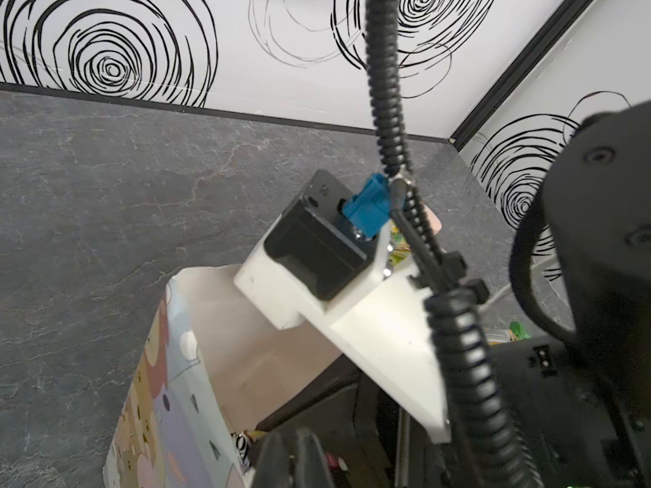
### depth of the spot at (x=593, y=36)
The range from the camera to the spot at (x=593, y=36) is 30.5 inches.

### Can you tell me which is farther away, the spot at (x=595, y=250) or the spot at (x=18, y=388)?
Between the spot at (x=595, y=250) and the spot at (x=18, y=388), the object deeper in the scene is the spot at (x=18, y=388).

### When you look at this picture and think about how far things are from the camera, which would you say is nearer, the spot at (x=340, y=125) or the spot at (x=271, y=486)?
Of the spot at (x=340, y=125) and the spot at (x=271, y=486), the shallower in depth is the spot at (x=271, y=486).

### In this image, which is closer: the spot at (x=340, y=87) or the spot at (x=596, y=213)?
Comparing the spot at (x=340, y=87) with the spot at (x=596, y=213), the nearer to the camera is the spot at (x=596, y=213).

